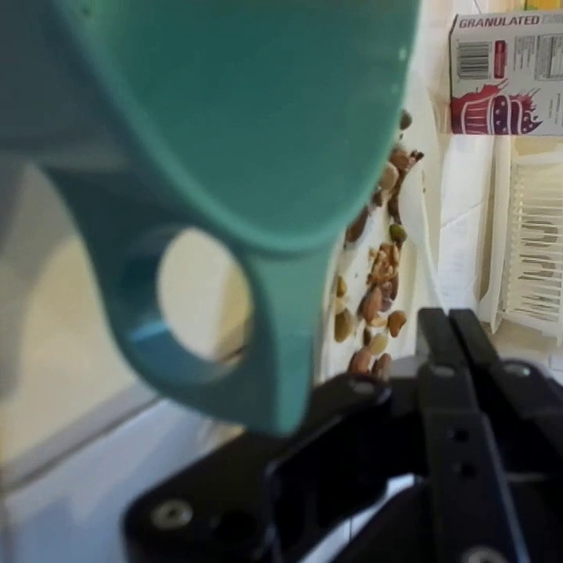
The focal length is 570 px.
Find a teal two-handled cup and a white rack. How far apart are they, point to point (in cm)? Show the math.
Teal two-handled cup: pixel (199, 112), depth ≈ 9.9 cm
White rack: pixel (522, 299), depth ≈ 109.4 cm
Offset across the image ≈ 36.8 cm
Depth offset = 109.4 − 9.9 = 99.5 cm
Straight-line distance = √(offset across the image² + depth offset²) = √(36.8² + 99.5²) = 106.1 cm
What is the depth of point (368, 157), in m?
0.10
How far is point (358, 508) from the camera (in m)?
0.12
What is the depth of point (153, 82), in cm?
10.3
